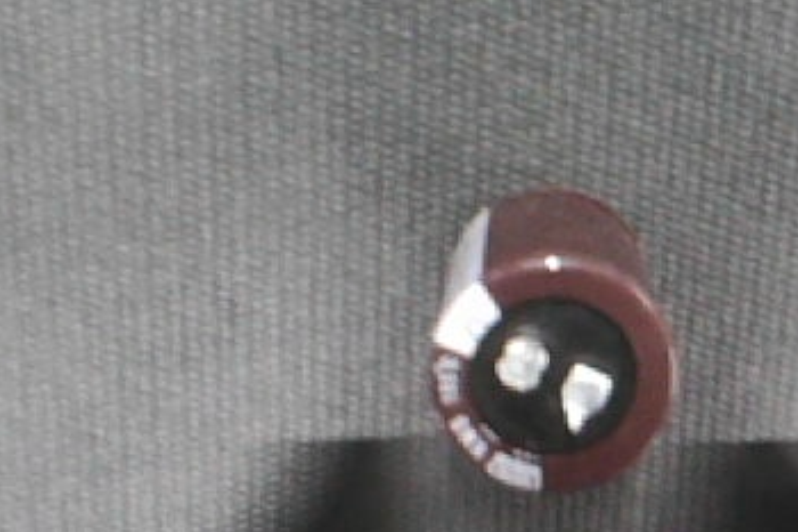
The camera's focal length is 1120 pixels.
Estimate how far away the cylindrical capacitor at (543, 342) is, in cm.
12.5
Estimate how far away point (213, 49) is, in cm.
15.6
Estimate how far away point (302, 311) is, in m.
0.164
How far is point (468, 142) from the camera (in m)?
0.160
